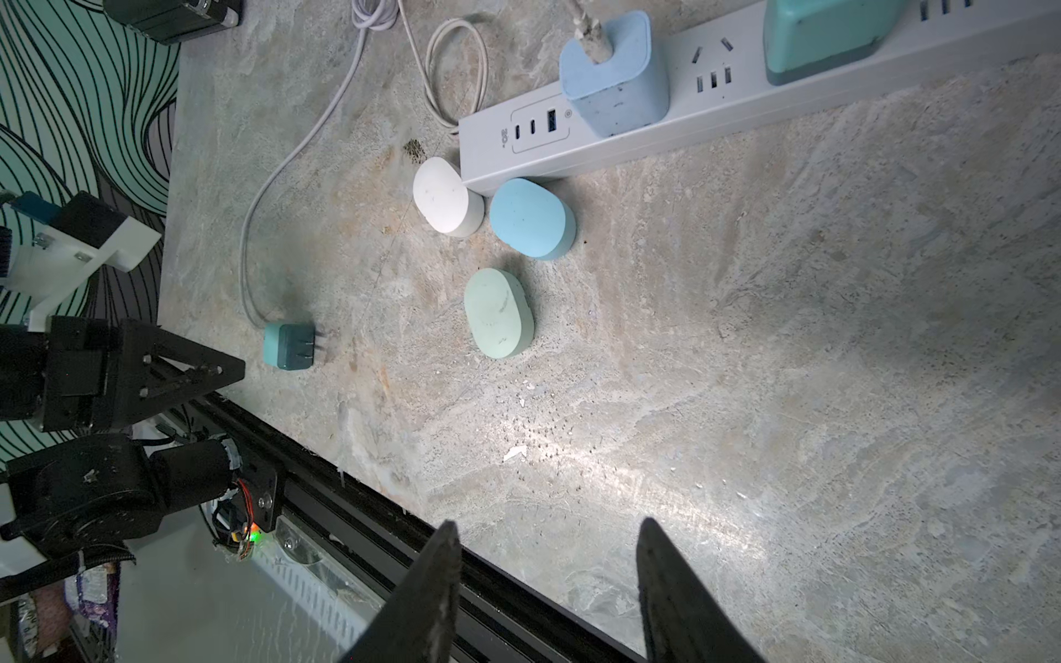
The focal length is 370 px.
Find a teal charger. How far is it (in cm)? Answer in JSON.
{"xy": [819, 35], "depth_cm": 14.4}
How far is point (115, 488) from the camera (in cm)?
33.2
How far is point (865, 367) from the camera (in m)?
0.186
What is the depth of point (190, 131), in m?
0.497
